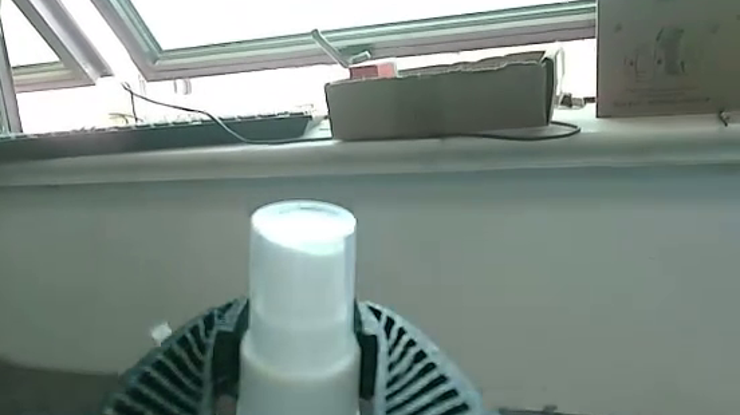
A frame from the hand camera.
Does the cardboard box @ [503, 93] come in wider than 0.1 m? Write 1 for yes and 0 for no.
0

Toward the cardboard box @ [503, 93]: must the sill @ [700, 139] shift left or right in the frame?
left

